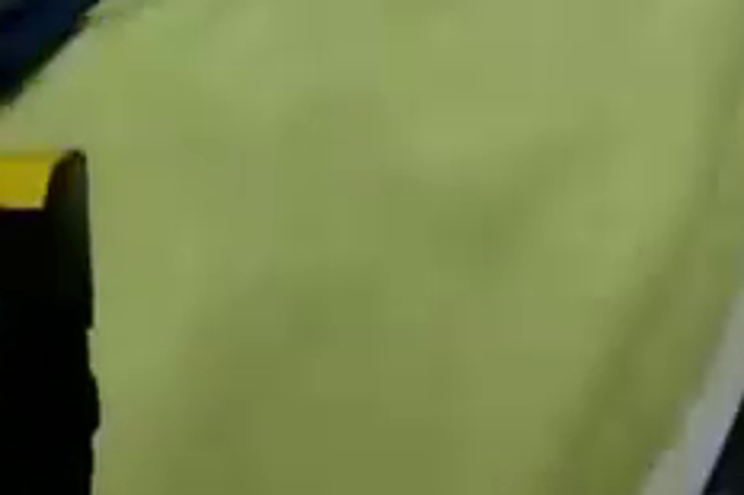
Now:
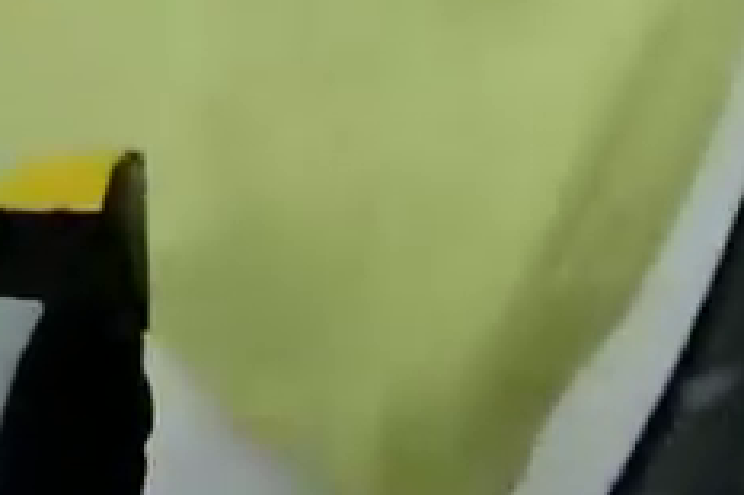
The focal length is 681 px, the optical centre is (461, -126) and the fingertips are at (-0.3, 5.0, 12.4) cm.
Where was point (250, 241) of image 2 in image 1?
[241, 448]
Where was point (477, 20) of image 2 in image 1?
[475, 265]
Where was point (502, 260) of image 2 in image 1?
out of view
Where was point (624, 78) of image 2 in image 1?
[623, 323]
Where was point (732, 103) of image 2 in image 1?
[730, 334]
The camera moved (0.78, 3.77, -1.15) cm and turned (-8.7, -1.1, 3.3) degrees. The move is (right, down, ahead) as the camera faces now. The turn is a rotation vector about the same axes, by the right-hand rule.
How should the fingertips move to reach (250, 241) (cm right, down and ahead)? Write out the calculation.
Match in image 1: (241, 448)
Lens distortion: too large to triangulate
Estimated depth ≈ 13.2 cm
Right of the camera ≈ -4.7 cm
Down from the camera ≈ 8.3 cm
Offset = (right, down, depth) - fingertips = (-4.7, 8.3, 13.2) - (-0.3, 5.0, 12.4) = (-4.4, 3.3, 0.8) cm
If I closed now, would that point be between the fingertips? no
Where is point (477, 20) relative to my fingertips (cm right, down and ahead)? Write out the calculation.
Match in image 1: (475, 265)
Lens distortion: too large to triangulate
Estimated depth ≈ 18.6 cm
Right of the camera = (x - centre x) * depth / focal length = (477 - 461) * 18.6 / 681 = 0.4 cm
Down from the camera = (y - centre y) * depth / focal length = (20 - (-126)) * 18.6 / 681 = 4.0 cm
Offset = (right, down, depth) - fingertips = (0.4, 4.0, 18.6) - (-0.3, 5.0, 12.4) = (0.7, -1.0, 6.2) cm
If I closed now, would that point be between the fingertips? no
